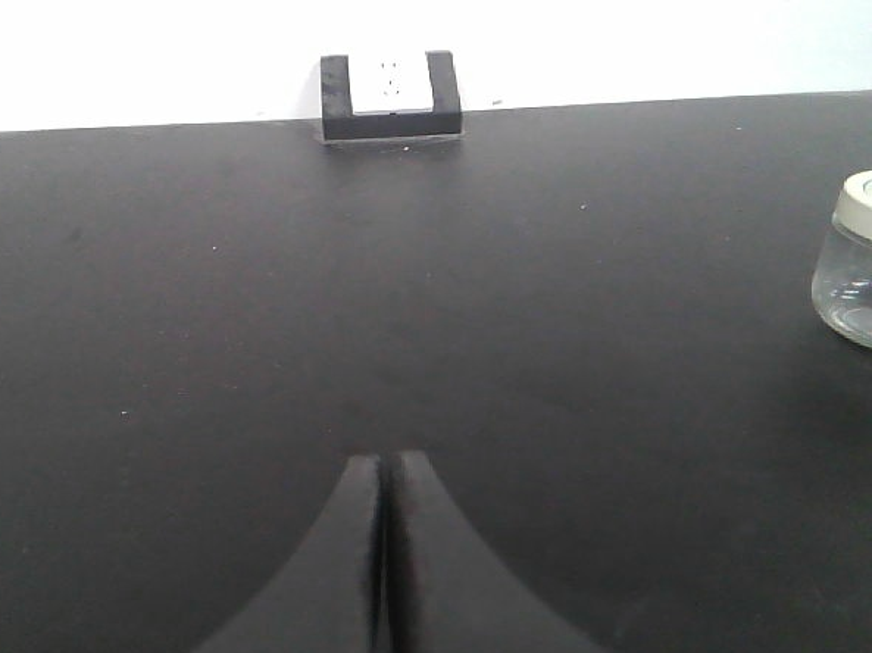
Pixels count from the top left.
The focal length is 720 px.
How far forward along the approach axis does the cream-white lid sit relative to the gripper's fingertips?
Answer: 10.9 in
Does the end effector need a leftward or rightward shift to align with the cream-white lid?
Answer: Right
